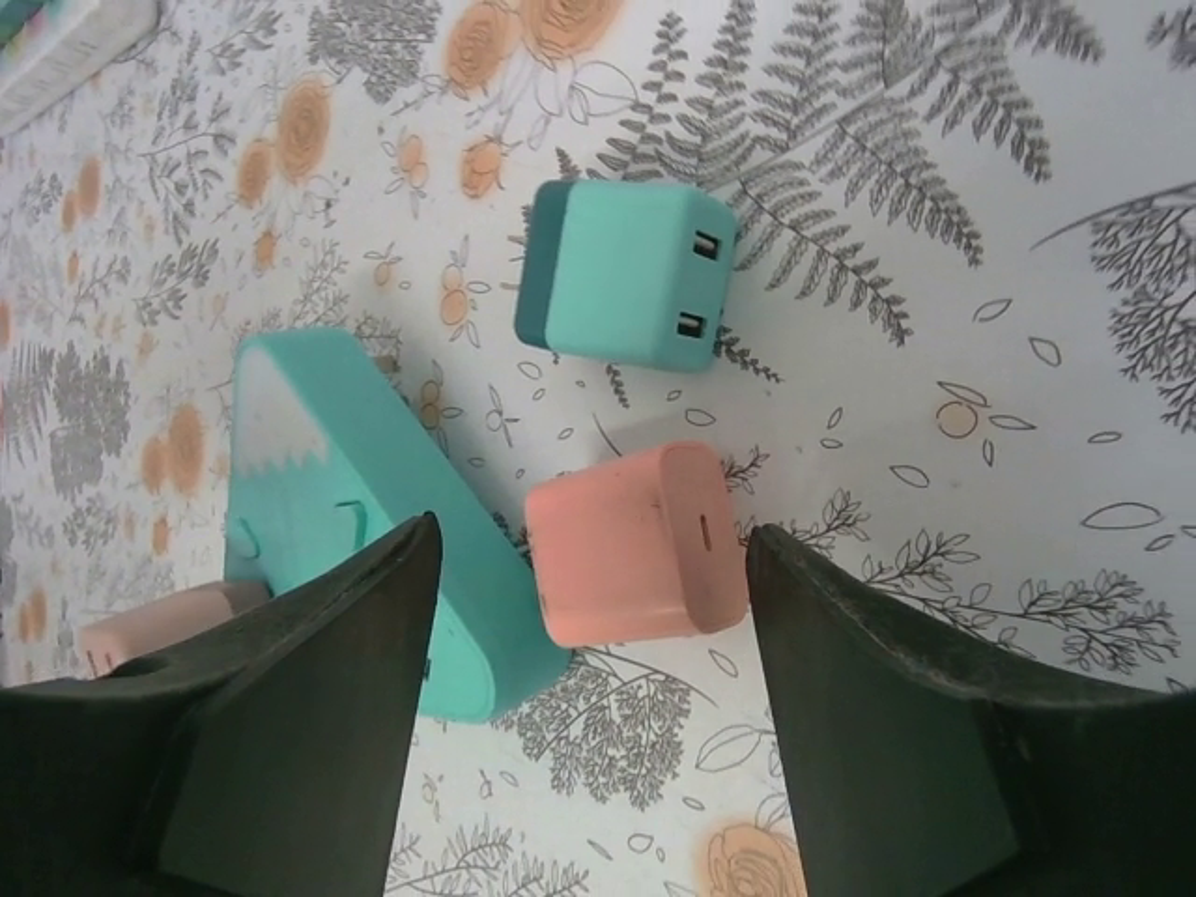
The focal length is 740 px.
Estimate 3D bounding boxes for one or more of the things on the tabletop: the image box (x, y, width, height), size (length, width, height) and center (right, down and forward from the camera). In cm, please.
teal plastic cube: [516, 181, 220, 191]; [4.3, 3.9, 2.8]; [0.8, -4.0, 17.6] cm

